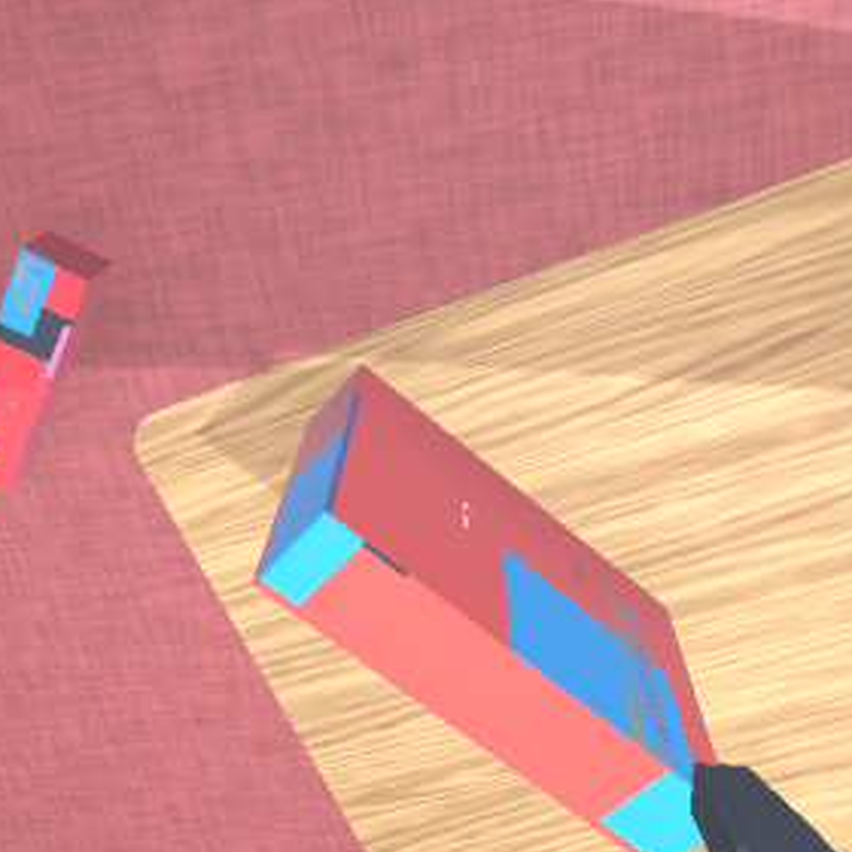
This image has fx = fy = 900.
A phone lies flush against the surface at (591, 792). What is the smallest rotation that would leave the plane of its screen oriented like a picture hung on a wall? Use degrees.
About 90 deg.
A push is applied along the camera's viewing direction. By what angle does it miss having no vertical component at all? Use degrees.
About 63 deg.
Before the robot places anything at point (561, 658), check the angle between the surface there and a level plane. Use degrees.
About 90 deg.
